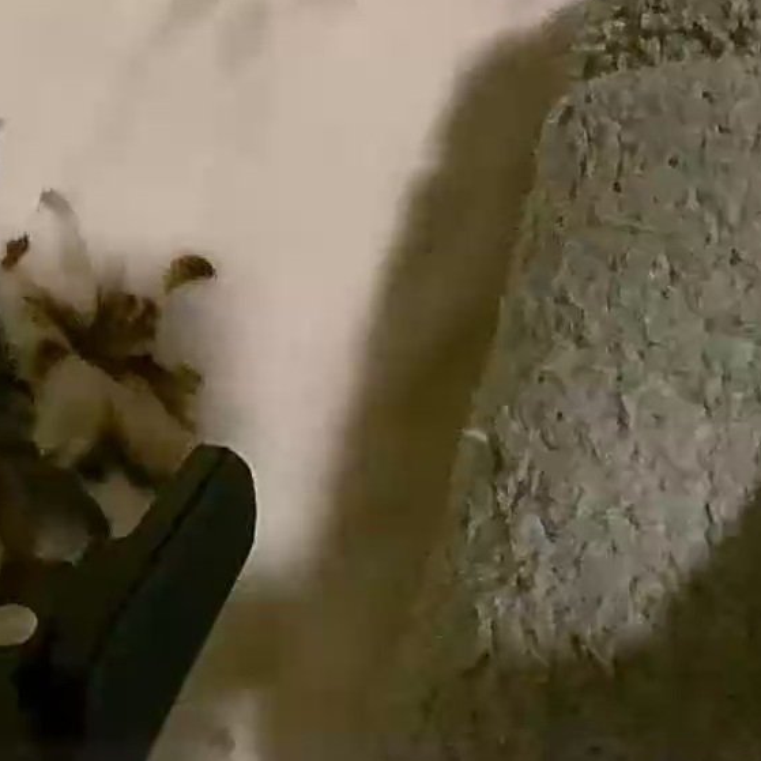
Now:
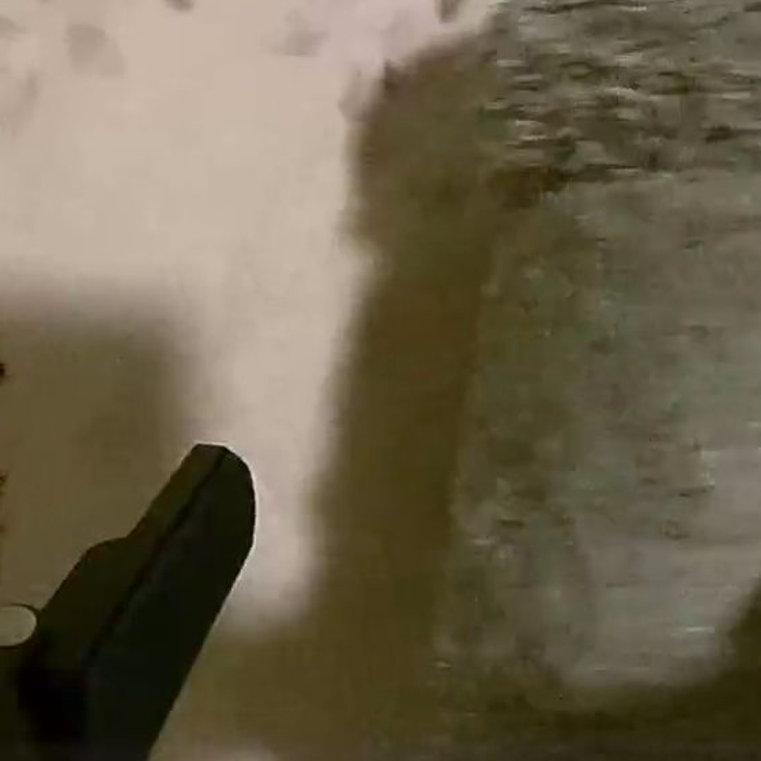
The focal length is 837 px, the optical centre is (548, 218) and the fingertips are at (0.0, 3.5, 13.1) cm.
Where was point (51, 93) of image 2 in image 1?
[280, 19]
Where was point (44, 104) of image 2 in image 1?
[272, 29]
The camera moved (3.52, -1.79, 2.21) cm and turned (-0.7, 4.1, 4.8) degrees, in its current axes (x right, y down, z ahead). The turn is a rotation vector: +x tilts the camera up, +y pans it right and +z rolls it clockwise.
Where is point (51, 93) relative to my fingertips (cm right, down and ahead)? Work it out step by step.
Match in image 1: (280, 19)
Lens distortion: too large to triangulate
Depth: about 18.5 cm
Right of the camera: about -12.7 cm
Down from the camera: about -3.2 cm
Offset = (right, down, depth) - fingertips = (-12.7, -3.2, 18.5) - (0.0, 3.5, 13.1) = (-12.7, -6.7, 5.4) cm
Would the fingertips close on that exact spot? no
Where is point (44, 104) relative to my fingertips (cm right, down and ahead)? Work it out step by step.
Match in image 1: (272, 29)
Lens distortion: too large to triangulate
Depth: about 18.4 cm
Right of the camera: about -12.9 cm
Down from the camera: about -2.9 cm
Offset = (right, down, depth) - fingertips = (-12.9, -2.9, 18.4) - (0.0, 3.5, 13.1) = (-12.9, -6.4, 5.3) cm
Would the fingertips close on that exact spot? no
